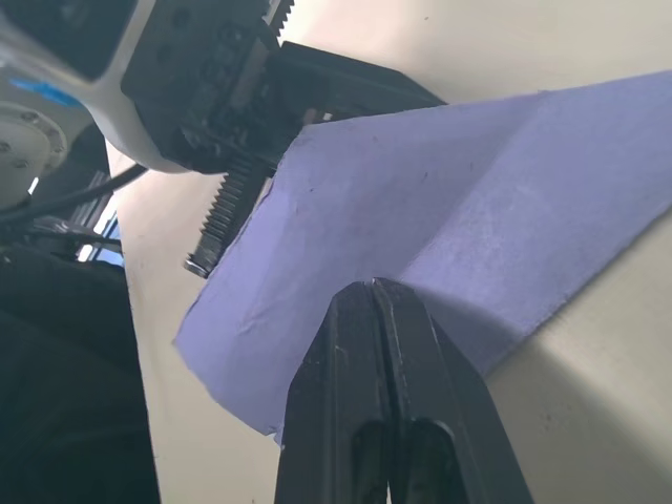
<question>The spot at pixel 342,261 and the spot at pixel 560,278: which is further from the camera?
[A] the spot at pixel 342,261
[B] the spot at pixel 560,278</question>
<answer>A</answer>
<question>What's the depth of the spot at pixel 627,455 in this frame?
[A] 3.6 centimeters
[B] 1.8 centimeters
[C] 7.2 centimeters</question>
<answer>C</answer>
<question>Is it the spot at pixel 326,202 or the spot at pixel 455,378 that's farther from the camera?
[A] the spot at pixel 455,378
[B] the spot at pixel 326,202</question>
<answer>B</answer>
